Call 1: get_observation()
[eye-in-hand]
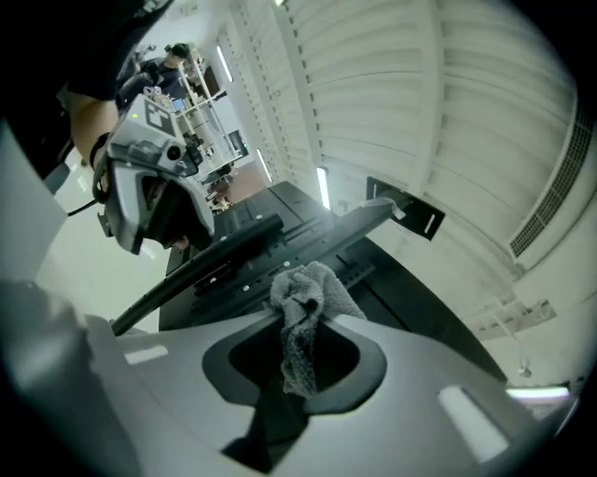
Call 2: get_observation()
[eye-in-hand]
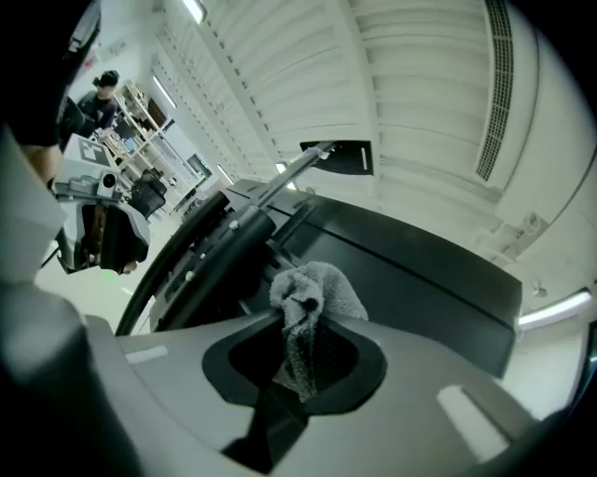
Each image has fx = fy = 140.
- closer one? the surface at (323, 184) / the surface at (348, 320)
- The surface at (348, 320)
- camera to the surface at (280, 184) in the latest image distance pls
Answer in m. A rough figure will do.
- 0.3 m
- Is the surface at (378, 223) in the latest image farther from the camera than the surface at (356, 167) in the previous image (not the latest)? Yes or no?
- No
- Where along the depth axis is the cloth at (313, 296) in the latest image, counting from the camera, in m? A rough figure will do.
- 0.1 m
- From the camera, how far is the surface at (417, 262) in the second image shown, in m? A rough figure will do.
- 0.2 m
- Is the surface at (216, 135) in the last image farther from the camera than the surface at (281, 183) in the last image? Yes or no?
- Yes
